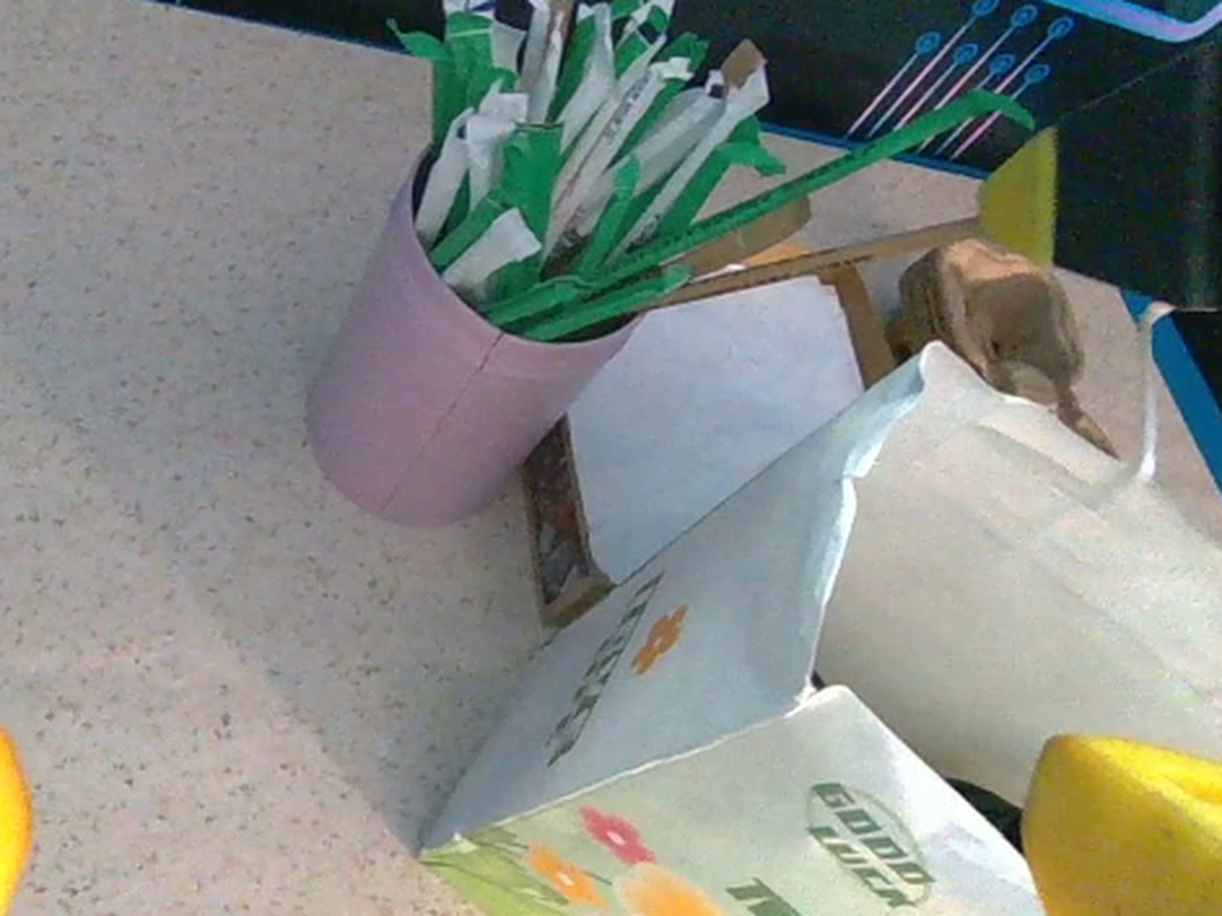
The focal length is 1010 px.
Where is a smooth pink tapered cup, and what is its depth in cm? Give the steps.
Position in the image: (431, 403)
Edge pixels: (349, 313), (536, 444)
Size in the image = √((536 - 349)² + (444 - 313)²) = 228 px
Real size ≈ 9.4 cm
Depth = focal length · real size / size in the image = 1010 · 9.4 / 228 = 41.6 cm
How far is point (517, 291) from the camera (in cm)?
34.4
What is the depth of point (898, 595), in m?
0.322
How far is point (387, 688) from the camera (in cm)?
42.8
